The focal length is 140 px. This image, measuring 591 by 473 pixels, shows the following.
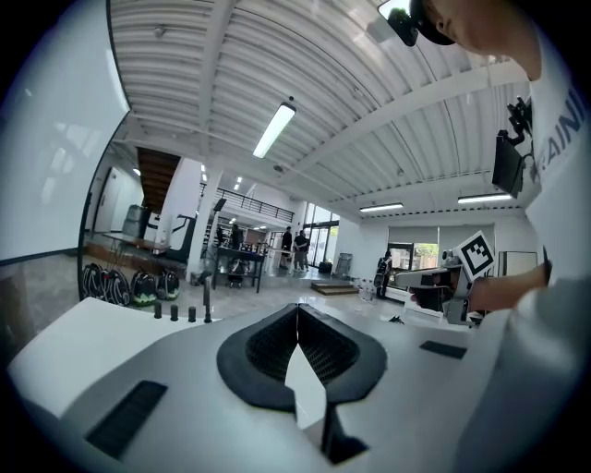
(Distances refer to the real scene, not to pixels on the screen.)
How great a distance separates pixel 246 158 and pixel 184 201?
2290mm

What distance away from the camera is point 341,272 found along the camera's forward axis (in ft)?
18.939

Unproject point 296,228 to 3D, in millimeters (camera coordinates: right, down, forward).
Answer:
(-6, -335, 6456)

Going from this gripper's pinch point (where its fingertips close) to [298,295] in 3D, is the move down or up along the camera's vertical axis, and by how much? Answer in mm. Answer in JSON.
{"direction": "down", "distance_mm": 1541}

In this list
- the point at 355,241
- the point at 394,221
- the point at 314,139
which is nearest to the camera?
the point at 314,139

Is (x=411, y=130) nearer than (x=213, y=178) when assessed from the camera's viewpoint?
Yes

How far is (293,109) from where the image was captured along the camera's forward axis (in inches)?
51.06

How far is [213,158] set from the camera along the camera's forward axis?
9.216 ft

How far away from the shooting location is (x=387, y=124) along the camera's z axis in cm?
140.3

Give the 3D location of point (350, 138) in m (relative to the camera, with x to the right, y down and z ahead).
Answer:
(0.760, -1.395, 1.684)

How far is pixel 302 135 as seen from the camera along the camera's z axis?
2050 millimetres

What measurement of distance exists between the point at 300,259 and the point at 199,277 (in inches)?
141.51

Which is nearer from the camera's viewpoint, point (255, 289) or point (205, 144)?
point (205, 144)

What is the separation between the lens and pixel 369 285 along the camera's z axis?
469.5cm

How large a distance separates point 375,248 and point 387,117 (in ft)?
15.365

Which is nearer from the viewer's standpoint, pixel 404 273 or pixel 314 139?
pixel 404 273

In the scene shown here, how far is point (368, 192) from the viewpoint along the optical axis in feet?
11.406

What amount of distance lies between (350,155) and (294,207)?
501.1 cm

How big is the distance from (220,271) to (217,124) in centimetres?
302.2

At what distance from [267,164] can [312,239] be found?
4.281m

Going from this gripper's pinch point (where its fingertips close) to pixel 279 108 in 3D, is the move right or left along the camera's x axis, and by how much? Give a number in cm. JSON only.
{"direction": "left", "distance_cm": 21.4}

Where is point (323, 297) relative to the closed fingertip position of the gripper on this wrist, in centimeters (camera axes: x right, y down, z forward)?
(74.0, 169.5, 359.3)

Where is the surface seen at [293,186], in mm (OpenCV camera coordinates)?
(-111, -1449, 3933)

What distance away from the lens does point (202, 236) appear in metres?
2.783

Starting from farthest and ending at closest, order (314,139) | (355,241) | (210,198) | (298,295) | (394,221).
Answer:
(355,241) > (394,221) > (298,295) > (210,198) > (314,139)

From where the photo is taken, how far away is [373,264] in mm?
4928

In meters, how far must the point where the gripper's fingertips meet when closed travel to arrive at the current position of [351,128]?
2.315
